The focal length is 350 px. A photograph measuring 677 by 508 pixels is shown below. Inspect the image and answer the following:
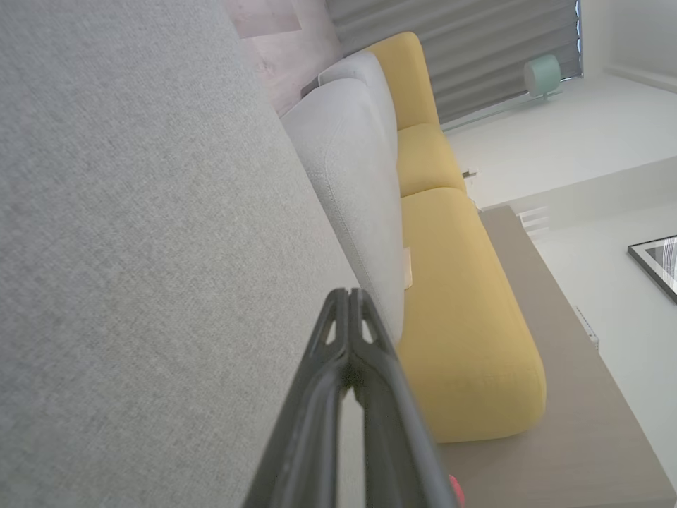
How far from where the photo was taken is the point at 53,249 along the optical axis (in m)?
0.13

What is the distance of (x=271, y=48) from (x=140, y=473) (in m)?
1.71

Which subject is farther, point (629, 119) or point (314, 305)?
point (629, 119)

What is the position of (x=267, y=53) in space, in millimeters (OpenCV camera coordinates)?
(-294, -835, 1456)

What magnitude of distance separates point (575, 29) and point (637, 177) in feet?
6.85

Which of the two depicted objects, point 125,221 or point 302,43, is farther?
point 302,43

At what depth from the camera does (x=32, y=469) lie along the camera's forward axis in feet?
0.36

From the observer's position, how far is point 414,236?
1.40m

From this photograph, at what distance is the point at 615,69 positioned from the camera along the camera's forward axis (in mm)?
2967

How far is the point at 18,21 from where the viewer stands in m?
0.14

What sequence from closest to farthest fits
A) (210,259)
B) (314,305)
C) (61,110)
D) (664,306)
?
(61,110), (210,259), (314,305), (664,306)

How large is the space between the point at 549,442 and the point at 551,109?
282.9 centimetres

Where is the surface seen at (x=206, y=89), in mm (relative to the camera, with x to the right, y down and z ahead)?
(-95, -118, 253)

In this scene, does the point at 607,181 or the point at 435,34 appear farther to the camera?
the point at 435,34

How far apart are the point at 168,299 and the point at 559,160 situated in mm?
2477

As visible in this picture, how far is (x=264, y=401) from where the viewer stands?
219 millimetres

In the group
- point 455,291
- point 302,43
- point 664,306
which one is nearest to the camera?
point 455,291

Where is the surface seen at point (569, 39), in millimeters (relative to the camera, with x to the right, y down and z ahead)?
(2097, -1951, 3057)

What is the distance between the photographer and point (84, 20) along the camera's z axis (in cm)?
17.1

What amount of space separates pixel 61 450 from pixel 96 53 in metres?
0.18

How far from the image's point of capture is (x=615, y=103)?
2457 millimetres

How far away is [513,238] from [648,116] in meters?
1.50

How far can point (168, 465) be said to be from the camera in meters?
0.15
